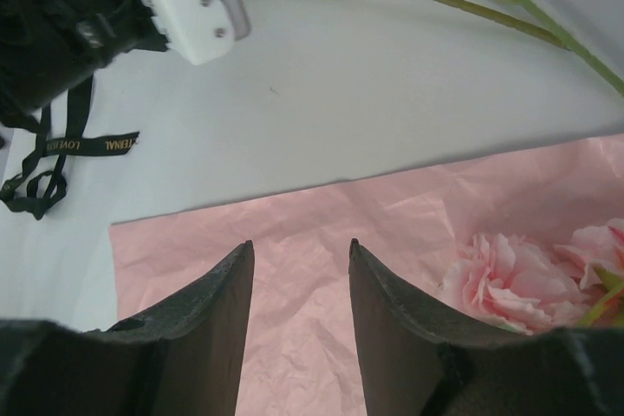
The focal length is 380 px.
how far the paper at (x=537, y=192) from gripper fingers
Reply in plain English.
I'd put it at 16.2 centimetres.
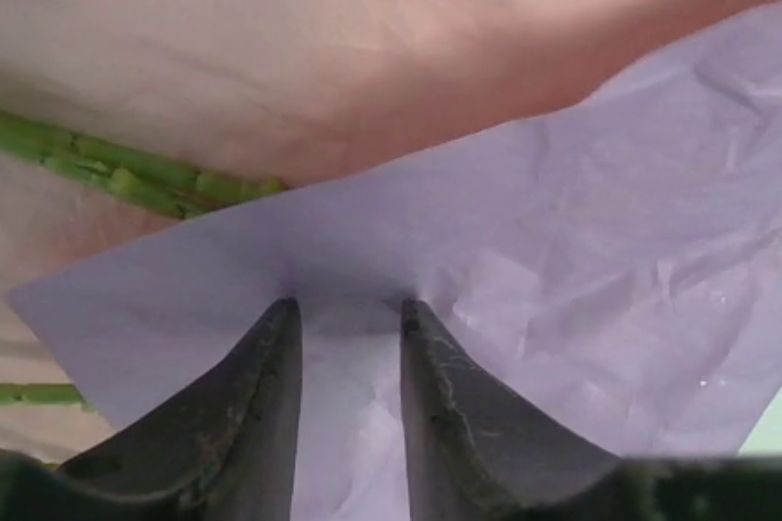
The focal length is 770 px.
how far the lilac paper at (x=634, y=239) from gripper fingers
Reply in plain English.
I'd put it at 5.5 centimetres.
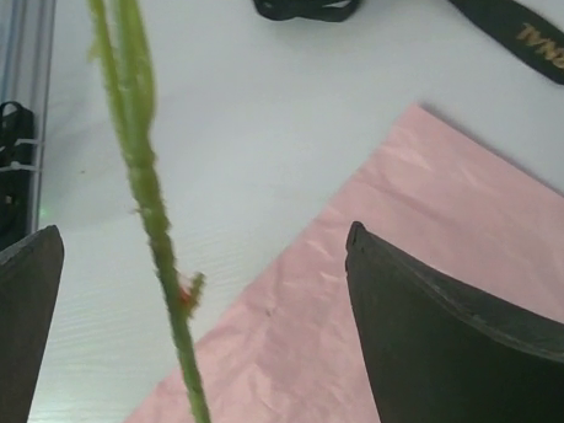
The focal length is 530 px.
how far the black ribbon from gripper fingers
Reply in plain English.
I'd put it at 25.3 centimetres.
